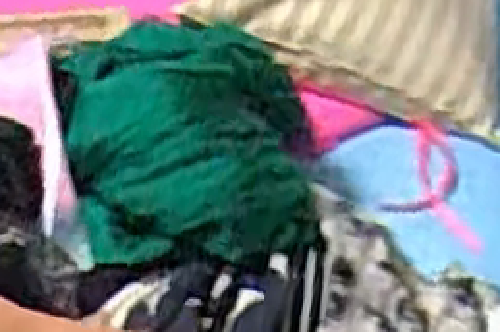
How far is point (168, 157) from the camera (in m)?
1.007
